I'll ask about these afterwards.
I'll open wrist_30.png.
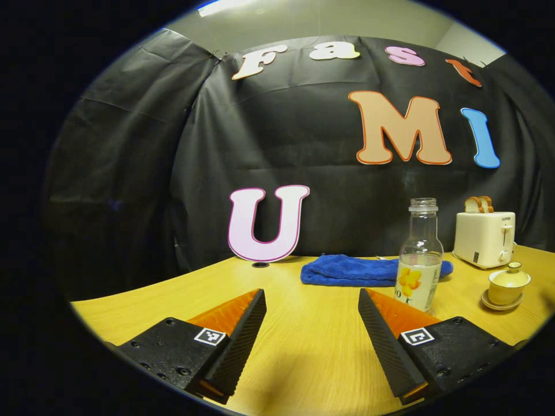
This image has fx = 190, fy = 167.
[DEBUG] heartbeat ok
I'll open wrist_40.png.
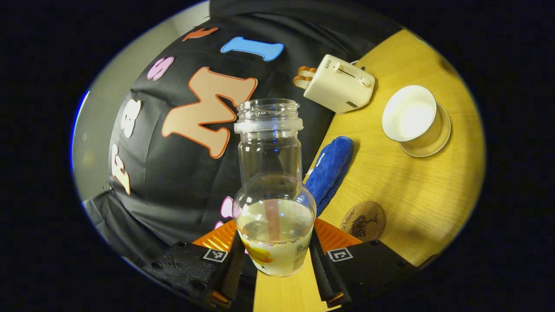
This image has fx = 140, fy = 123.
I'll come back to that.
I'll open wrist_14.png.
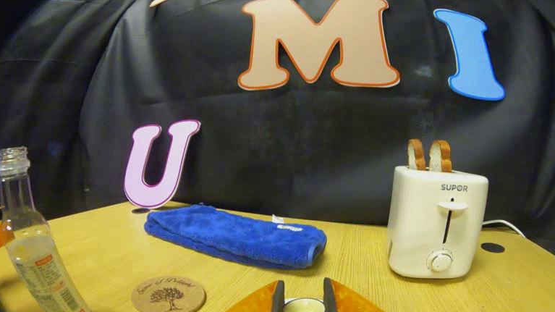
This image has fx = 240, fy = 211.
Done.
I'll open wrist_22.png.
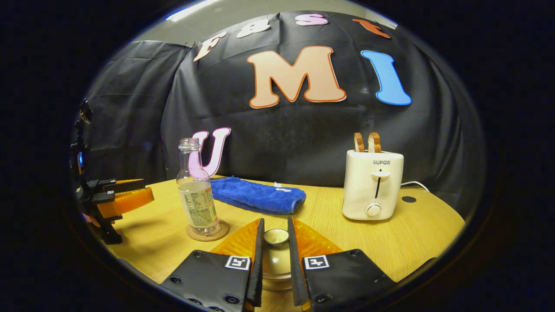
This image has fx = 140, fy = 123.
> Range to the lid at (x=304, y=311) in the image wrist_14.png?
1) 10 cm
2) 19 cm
1
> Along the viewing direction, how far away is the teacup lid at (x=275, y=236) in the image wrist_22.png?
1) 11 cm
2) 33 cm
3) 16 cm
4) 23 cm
1
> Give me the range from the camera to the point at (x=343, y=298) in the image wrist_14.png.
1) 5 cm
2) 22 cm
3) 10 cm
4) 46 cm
3
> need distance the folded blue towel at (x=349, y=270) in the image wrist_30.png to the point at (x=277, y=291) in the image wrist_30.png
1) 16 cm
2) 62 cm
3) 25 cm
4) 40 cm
1
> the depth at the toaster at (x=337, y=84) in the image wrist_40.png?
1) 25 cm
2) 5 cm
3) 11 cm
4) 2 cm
1
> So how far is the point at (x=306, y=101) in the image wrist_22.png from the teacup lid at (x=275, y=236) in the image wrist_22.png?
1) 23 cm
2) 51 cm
2
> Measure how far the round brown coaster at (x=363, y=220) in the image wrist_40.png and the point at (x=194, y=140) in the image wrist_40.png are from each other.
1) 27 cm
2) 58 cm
2
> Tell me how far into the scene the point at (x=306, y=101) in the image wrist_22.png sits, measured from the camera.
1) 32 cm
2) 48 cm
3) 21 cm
2
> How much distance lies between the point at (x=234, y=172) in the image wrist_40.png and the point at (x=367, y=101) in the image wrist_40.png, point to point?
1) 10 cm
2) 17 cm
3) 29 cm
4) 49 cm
4
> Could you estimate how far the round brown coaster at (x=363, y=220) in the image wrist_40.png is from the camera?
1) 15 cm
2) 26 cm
1
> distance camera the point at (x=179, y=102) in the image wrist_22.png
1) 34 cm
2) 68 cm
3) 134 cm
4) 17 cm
2
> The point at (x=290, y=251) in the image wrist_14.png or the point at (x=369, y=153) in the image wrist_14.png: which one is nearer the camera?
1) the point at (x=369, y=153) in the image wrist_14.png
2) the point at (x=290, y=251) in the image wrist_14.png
2
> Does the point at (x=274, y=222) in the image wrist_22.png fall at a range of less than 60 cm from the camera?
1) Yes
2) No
1
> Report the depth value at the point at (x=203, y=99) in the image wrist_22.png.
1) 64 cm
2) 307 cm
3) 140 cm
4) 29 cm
1
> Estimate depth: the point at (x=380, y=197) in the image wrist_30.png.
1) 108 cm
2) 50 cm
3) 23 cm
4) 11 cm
2
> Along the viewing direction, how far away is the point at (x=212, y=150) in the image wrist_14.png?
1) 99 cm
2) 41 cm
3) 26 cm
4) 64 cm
4
